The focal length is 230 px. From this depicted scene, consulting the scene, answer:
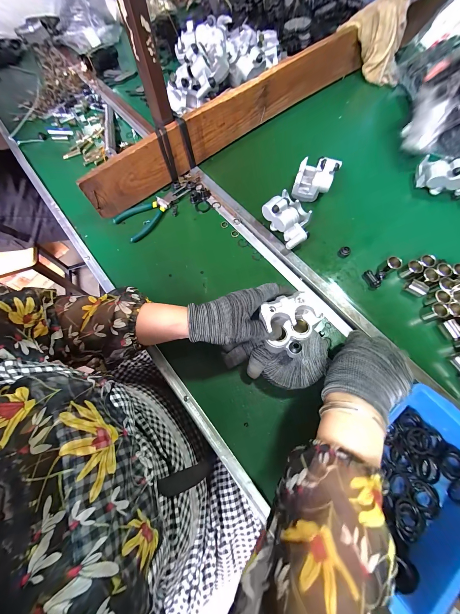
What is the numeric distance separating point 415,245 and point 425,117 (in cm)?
23.5

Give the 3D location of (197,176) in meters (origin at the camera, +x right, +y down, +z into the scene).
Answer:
(-0.070, -0.283, 0.496)

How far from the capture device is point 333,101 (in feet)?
1.908

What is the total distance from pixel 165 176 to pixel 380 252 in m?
0.448

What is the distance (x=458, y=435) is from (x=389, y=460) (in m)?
0.093

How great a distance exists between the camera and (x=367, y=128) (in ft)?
1.829

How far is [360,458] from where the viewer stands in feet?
0.645

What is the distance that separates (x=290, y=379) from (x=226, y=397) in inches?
3.96

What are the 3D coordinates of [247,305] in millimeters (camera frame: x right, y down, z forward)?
(22, -2, 282)

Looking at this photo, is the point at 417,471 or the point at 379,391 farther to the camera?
the point at 417,471

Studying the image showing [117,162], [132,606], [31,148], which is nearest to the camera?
[132,606]

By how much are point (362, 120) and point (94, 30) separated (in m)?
0.852

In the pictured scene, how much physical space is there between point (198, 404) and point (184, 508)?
5.06 inches

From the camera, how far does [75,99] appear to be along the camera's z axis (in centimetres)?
62.0

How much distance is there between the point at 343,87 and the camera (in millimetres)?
607

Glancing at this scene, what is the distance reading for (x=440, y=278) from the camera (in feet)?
1.237

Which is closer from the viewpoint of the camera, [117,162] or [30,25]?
[117,162]

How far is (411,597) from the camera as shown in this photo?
0.781 ft

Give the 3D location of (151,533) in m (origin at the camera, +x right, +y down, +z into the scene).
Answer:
(-0.059, 0.170, 0.171)

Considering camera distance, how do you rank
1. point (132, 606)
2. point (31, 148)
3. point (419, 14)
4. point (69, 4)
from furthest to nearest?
point (69, 4) > point (419, 14) > point (31, 148) > point (132, 606)

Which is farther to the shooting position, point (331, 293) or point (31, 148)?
point (31, 148)

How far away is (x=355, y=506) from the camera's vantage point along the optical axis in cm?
18.1

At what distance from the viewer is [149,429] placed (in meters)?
0.332
